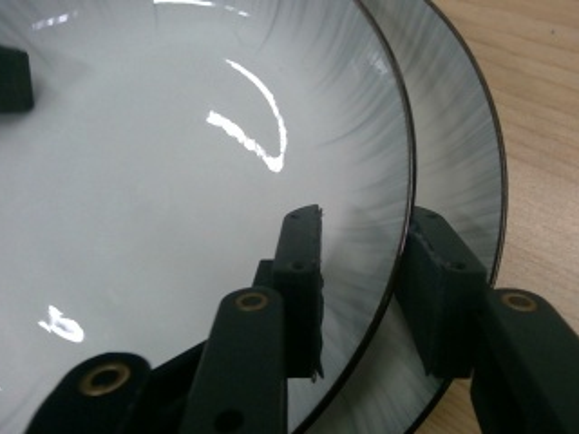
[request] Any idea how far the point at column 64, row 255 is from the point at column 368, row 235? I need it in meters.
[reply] 0.106 meters
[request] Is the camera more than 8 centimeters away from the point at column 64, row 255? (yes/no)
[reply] yes
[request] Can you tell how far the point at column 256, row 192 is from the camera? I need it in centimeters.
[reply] 12.4 centimeters
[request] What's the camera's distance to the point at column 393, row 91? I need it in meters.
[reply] 0.098 meters
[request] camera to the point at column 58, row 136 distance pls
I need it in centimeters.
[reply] 15.6 centimeters
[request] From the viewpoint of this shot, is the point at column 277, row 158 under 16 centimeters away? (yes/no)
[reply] yes
